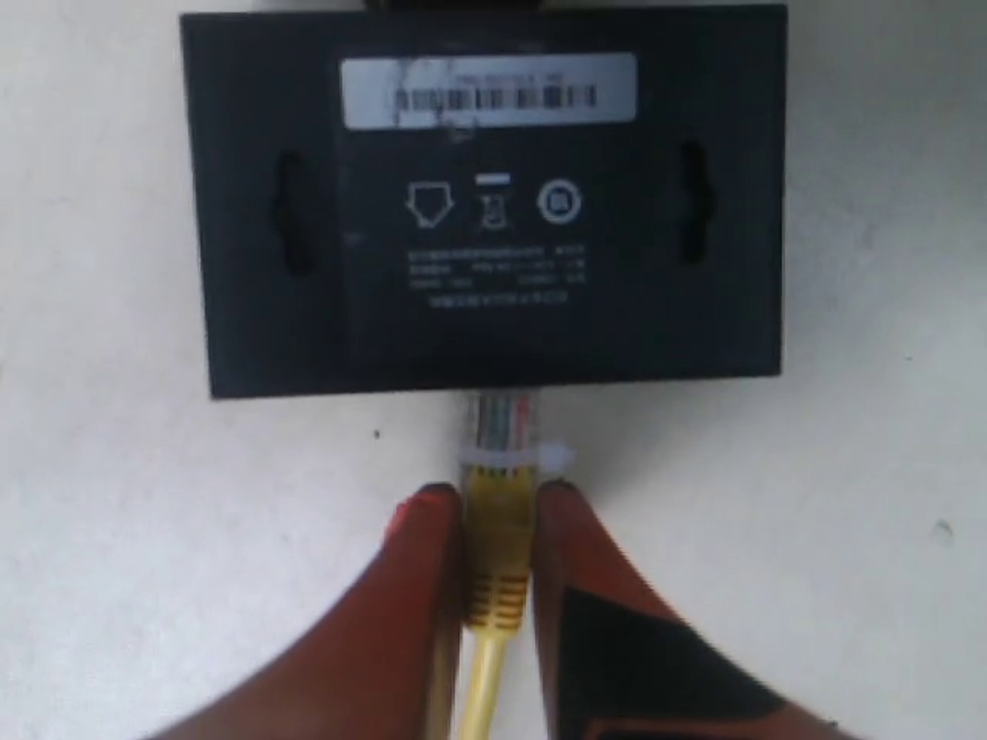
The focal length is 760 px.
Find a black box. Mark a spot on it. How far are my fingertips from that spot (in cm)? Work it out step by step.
Where the fingertips would meet: at (501, 538), depth ~ 12.0 cm
Black box: at (448, 199), depth ~ 10.4 cm
Ahead = object depth - fingertip depth = 10.4 - 12.0 = -1.6 cm
Right of the fingertips ~ -0.8 cm
Down from the fingertips ~ -5.1 cm
Total distance = sqrt(ahead**2 + right**2 + down**2) = sqrt((-1.6)**2 + (-0.8)**2 + (-5.1)**2) = 5.4 cm
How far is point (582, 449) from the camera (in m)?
0.14
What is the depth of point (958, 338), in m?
0.14
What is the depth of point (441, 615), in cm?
8.7
